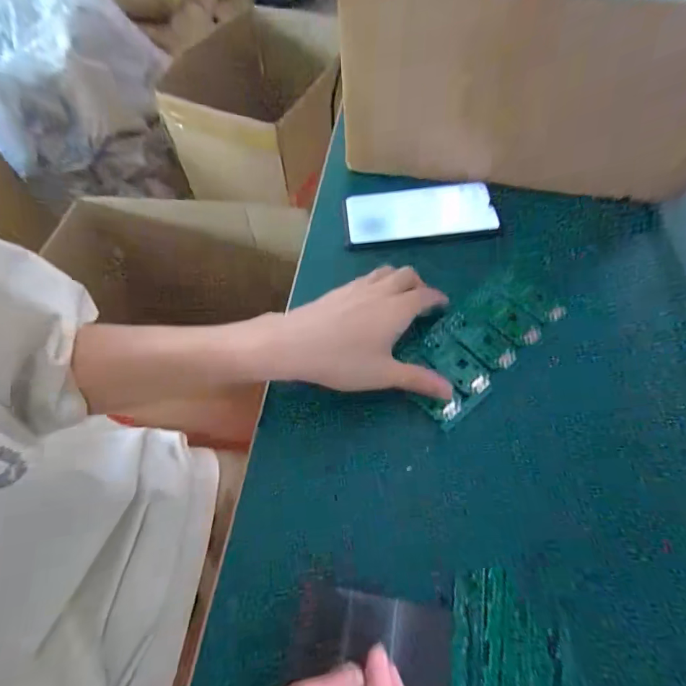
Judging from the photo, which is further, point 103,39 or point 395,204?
point 103,39

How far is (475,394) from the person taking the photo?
1.095ft

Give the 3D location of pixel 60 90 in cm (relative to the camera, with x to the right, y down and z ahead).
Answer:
(-70.6, -63.2, 102.5)

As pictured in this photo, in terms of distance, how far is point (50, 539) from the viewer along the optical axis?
29.9cm

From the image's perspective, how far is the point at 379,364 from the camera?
0.294 meters

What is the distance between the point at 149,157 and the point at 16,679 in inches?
45.66

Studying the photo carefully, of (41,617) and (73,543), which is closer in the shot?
(41,617)

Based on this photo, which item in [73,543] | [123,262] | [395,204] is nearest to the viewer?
[73,543]

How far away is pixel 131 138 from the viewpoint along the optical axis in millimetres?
1086

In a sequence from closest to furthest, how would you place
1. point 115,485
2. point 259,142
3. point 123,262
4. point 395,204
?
point 115,485, point 395,204, point 123,262, point 259,142

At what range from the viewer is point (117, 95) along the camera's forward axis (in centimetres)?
104.1

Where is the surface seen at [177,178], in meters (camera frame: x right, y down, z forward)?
(-0.453, -0.454, 1.128)

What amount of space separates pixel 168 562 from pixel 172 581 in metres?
0.017

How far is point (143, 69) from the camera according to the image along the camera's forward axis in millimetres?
1031

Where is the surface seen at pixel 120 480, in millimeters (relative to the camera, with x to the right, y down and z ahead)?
(-199, 123, 362)

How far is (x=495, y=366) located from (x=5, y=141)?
53.72 inches

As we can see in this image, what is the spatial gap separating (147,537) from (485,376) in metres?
0.340

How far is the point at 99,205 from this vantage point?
715mm

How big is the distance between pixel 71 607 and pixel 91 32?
1.271m

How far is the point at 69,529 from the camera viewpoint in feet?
1.026

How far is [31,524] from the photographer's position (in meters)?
0.287

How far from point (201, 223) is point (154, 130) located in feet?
1.830

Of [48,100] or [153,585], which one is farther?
[48,100]
